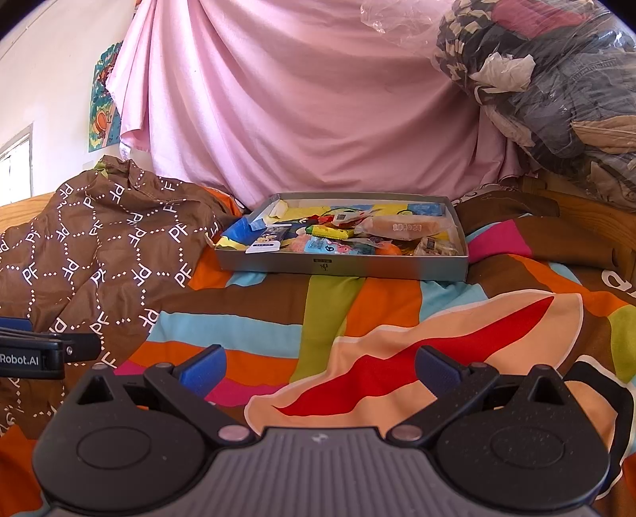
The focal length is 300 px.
1. What's the range from the camera to the spot at pixel x=297, y=278? Round it.
38 cm
2. What's the camera depth reading for the spot at pixel x=424, y=197? Round it.
53 cm
3. Depth of the spot at pixel x=246, y=173 from the viewer? Round it.
60 cm
4. The spot at pixel x=513, y=231 is how far from the spot at pixel x=199, y=266? Round it.
47 cm
5. Give me the range from the camera to the spot at pixel x=122, y=232. Round it.
38 cm
